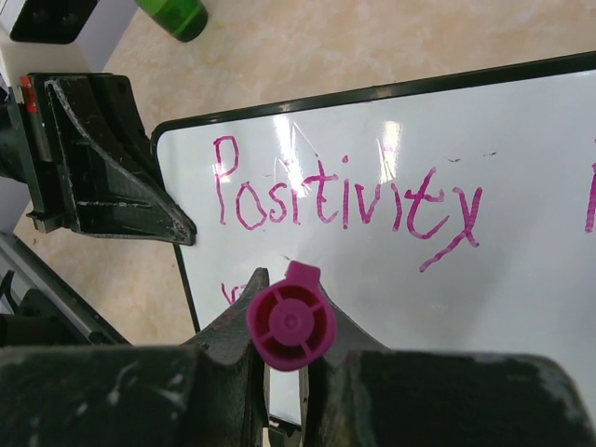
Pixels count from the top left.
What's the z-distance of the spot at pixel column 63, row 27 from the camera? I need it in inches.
8.6 in
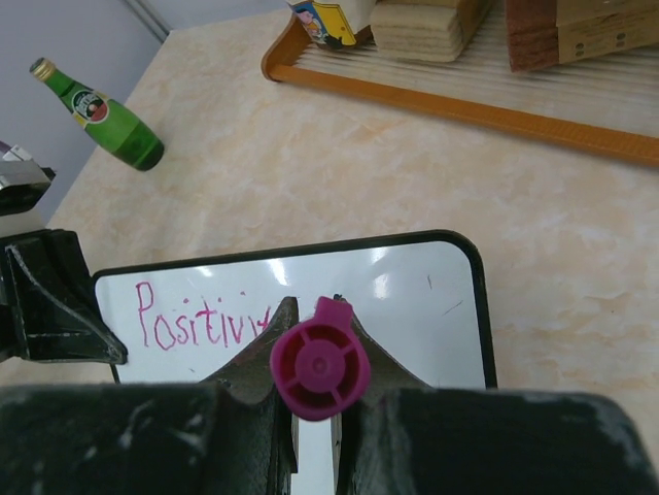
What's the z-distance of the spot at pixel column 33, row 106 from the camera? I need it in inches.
27.3 in
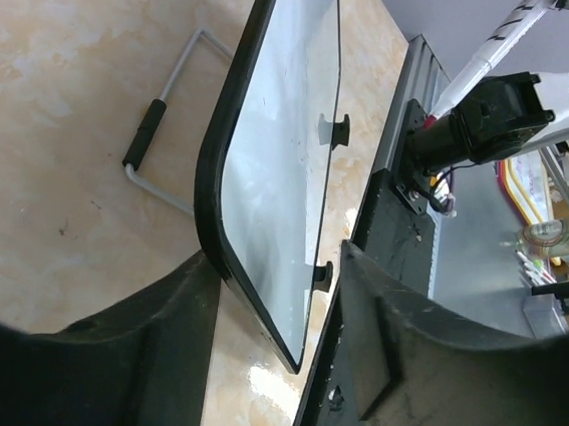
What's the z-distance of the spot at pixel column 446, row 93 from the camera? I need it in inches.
6.8 in
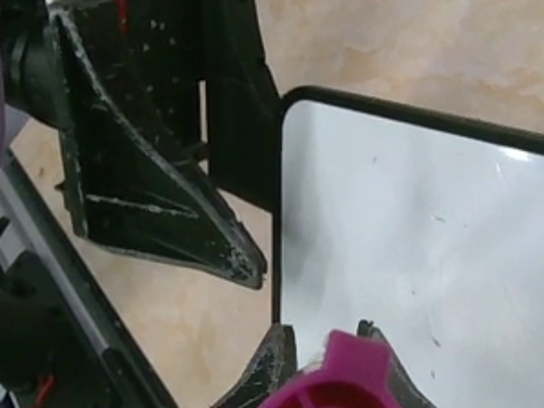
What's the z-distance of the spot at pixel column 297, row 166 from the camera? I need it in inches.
11.5 in
